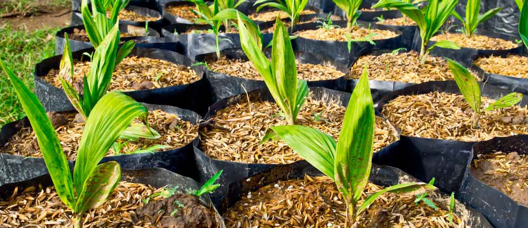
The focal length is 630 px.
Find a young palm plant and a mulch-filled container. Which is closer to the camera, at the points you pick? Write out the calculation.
Young palm plant: pixel (277, 69), depth ~ 92.0 cm
Mulch-filled container: pixel (253, 124), depth ~ 105.3 cm
Compare the depths: 92.0 < 105.3
Closer: young palm plant
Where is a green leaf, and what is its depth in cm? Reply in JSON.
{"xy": [355, 143], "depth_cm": 70.7}
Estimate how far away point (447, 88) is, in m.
1.192
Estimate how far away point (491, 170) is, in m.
0.920
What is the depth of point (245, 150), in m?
0.968
